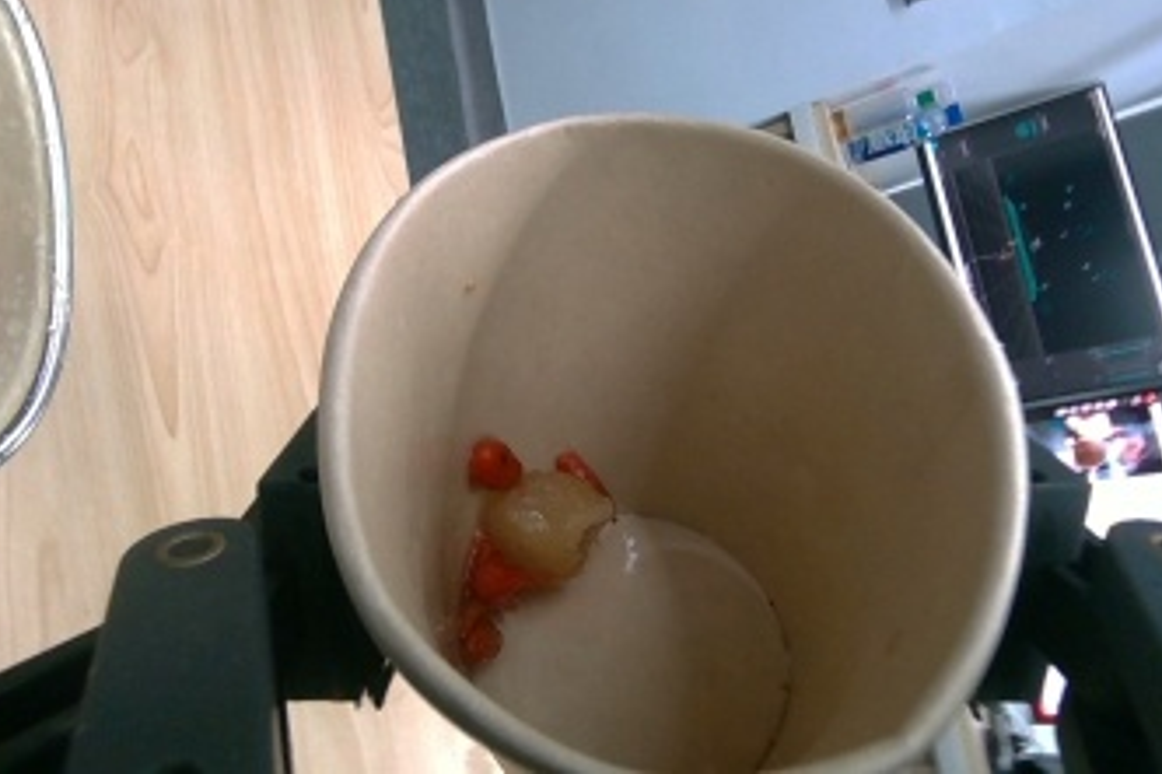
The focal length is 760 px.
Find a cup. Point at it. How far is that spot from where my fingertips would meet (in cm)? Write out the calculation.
Where the fingertips would meet: pixel (631, 398), depth ≈ 11.2 cm
Cup: pixel (656, 460), depth ≈ 14.2 cm
Forward = object depth − fingertip depth = 14.2 − 11.2 = 3.0 cm
Right of the fingertips ≈ 0.7 cm
Down from the fingertips ≈ 1.3 cm
Total distance = √(forward² + right² + down²) = √(3.0² + 0.7² + 1.3²) = 3.3 cm
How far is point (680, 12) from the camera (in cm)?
148.5
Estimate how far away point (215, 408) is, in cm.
34.2
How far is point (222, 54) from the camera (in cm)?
39.2
